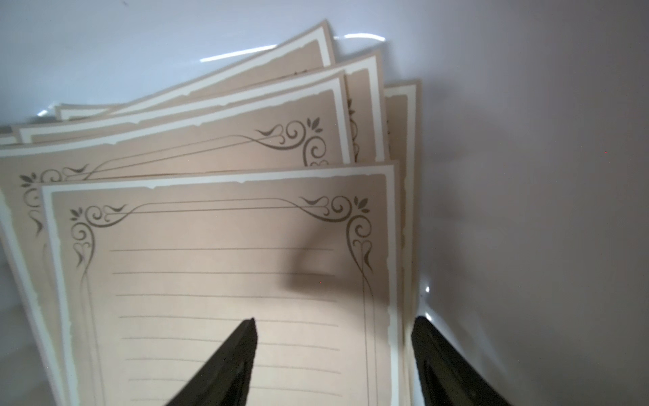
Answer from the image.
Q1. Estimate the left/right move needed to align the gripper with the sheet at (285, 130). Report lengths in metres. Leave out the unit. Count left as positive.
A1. 0.02

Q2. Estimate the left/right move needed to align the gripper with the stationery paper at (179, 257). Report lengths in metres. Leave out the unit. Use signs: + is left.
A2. 0.08

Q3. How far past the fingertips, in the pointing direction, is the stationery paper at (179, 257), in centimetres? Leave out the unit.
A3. 3

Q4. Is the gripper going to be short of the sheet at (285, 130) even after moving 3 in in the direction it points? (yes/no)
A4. no

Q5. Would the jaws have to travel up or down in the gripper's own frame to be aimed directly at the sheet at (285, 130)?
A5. up

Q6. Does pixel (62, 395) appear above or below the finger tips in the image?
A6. below

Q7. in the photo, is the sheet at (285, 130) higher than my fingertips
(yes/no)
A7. yes

